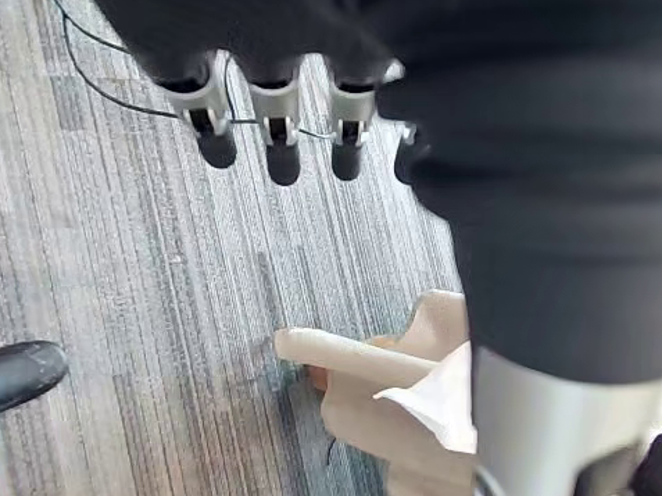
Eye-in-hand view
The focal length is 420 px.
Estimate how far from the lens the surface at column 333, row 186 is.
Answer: Roughly 0.733 m.
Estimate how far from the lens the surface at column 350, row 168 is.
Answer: Roughly 0.190 m.
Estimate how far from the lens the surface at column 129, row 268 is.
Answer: Roughly 0.547 m.
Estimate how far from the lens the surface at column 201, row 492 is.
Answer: Roughly 0.563 m.
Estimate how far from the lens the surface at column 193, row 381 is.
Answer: Roughly 0.573 m.
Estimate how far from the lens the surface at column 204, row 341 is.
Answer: Roughly 0.586 m.
